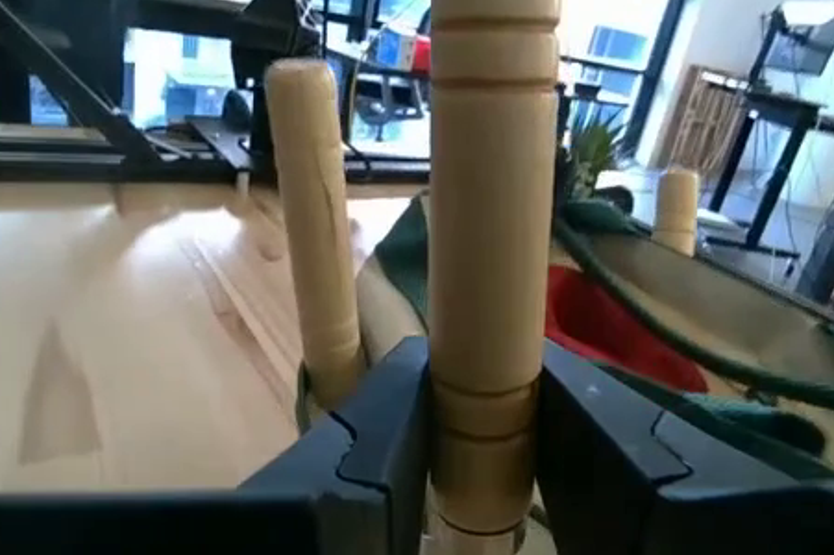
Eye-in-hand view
In the end effector's frame, what displacement reaches the wooden handle at [298, 80]?
Answer: Left by 2 in / up by 2 in / forward by 2 in.
